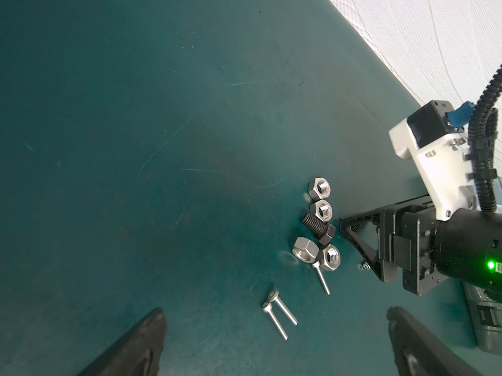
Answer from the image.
How far does the TCP still need to travel forward to reach the level of the silver bolt near (267, 304) (inches)? around 3 inches
Is the robot's tool lined up with the silver bolt near (267, 304), allowing 1.6 inches of error? nope
